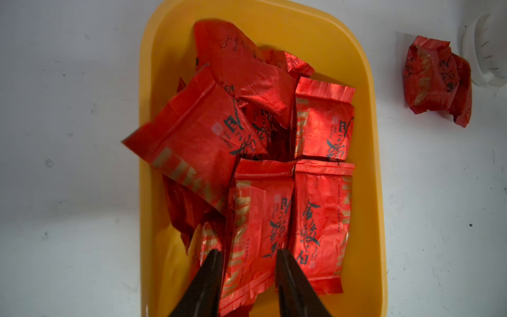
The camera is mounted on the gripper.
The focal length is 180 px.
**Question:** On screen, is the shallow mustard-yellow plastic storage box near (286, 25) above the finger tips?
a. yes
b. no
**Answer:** a

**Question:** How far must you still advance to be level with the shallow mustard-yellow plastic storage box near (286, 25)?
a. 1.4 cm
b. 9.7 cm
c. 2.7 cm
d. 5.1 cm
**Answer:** b

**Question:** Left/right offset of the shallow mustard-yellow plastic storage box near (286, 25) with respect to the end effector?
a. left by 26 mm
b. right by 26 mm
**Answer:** b

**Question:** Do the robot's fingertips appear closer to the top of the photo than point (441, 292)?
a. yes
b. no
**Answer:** a

